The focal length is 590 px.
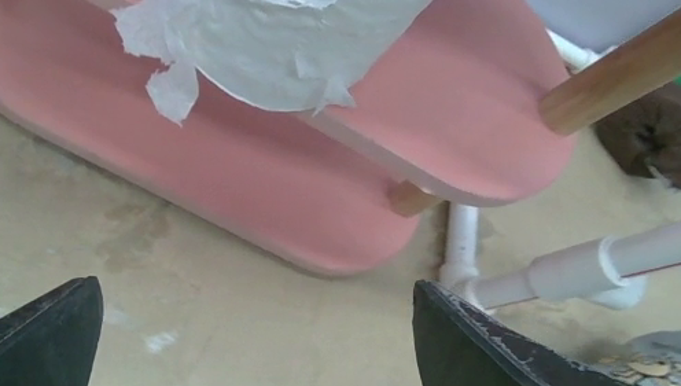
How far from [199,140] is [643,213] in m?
0.555

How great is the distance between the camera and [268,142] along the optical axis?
18.65 inches

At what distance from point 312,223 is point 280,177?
44mm

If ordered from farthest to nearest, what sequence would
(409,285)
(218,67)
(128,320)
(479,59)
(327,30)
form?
(409,285) > (128,320) > (479,59) > (218,67) > (327,30)

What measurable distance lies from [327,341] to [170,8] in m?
0.304

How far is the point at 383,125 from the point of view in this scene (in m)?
0.308

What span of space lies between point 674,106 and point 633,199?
0.400 feet

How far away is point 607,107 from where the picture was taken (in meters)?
0.352

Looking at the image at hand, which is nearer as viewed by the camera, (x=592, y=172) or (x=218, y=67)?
(x=218, y=67)

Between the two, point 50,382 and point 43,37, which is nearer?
point 50,382

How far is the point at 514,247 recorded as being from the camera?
0.609 m

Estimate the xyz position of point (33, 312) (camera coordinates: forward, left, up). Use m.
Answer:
(0.109, 0.060, -0.023)

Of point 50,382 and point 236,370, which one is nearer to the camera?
point 50,382

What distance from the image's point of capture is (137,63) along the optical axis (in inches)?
17.30

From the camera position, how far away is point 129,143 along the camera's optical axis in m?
0.414

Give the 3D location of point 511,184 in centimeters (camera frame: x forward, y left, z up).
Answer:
(34.0, -9.4, 0.5)

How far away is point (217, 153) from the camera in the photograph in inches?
17.64

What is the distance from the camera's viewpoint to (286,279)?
46.9 cm

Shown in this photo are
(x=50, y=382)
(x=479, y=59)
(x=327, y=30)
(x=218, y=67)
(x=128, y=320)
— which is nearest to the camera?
(x=50, y=382)

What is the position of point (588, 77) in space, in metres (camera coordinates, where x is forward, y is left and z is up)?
(0.351, -0.140, 0.066)

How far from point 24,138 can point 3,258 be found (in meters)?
0.089

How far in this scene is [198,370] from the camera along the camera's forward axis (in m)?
0.410

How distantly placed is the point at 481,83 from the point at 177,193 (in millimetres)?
221
